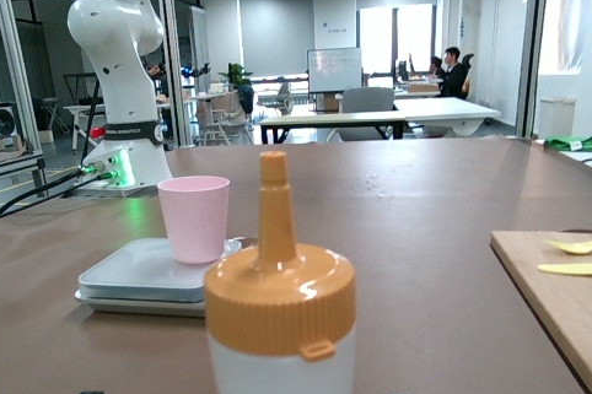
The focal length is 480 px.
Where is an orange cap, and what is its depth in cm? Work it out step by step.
Location: (279, 298)
Edges: (280, 151), (280, 355)
Span in the image = 355 - 151 = 204 px
Actual span ≈ 6.5 cm
Depth = focal length * actual span / span in the image = 480 * 6.5 / 204 = 15.3 cm
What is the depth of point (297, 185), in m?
1.035
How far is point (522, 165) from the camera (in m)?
1.127
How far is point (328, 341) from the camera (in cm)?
14.9
